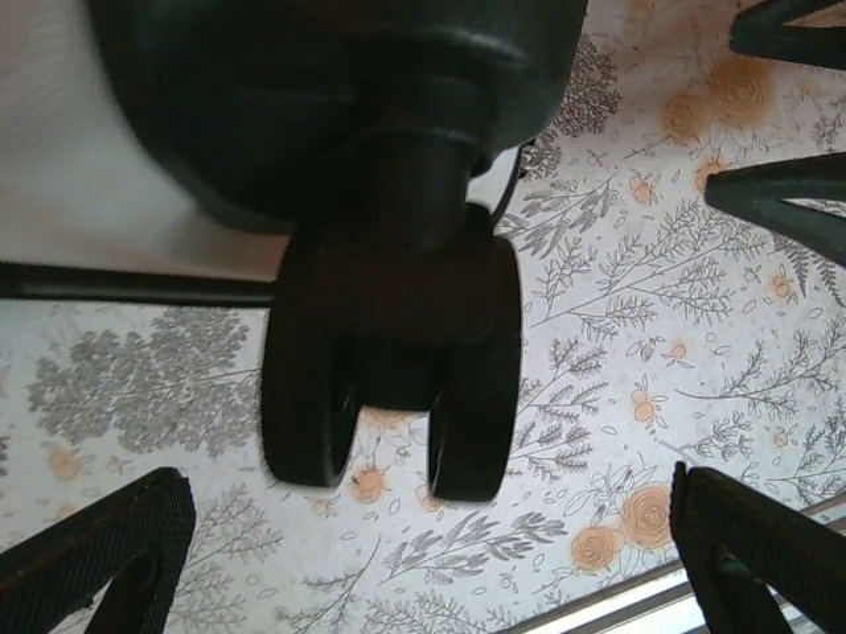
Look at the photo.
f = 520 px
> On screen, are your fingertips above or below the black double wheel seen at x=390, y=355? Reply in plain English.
In the frame, the fingertips are below the black double wheel seen at x=390, y=355.
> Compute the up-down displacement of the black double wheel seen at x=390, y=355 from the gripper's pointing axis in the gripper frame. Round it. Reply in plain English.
Moving 1in up aligns it.
